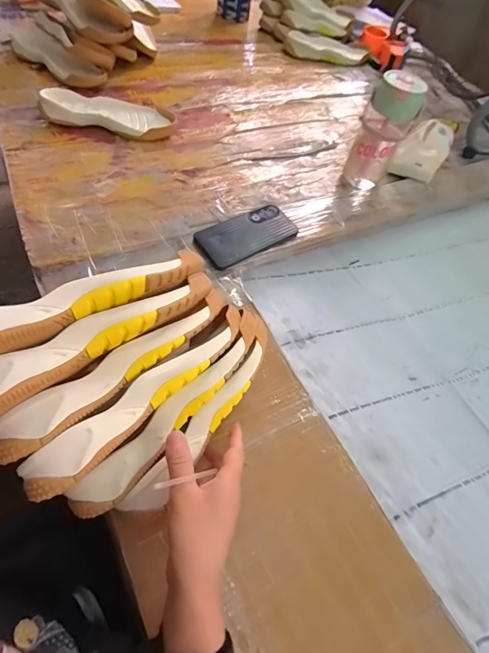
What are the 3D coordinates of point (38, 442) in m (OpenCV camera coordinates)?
(-0.151, 0.085, 0.250)

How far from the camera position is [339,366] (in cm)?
51.3

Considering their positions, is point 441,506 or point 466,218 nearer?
point 441,506

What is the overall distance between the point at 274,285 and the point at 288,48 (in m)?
0.893

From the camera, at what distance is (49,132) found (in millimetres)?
644

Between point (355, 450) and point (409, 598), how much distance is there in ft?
0.505

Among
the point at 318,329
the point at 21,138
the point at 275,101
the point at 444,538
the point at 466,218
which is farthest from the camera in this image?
the point at 275,101

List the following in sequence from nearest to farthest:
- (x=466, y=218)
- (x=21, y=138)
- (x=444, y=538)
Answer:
(x=444, y=538)
(x=21, y=138)
(x=466, y=218)

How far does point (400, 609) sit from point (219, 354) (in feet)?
0.996

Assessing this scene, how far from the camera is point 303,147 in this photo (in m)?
0.757

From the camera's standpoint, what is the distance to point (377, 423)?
47.3cm

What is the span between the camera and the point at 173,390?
0.988 feet

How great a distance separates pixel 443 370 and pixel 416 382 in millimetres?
59

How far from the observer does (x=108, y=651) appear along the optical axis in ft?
0.736

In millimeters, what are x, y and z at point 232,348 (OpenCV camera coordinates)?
(-13, 22, 344)

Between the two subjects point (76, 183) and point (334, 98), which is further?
point (334, 98)

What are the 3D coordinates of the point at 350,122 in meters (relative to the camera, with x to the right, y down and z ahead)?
(0.268, -0.514, 0.857)

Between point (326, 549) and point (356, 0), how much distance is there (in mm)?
1761

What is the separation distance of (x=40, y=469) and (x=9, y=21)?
1.178 meters

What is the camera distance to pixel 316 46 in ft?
3.407

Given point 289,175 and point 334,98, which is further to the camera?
point 334,98

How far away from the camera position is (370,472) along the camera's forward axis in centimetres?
43.0

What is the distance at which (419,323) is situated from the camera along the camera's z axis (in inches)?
23.15
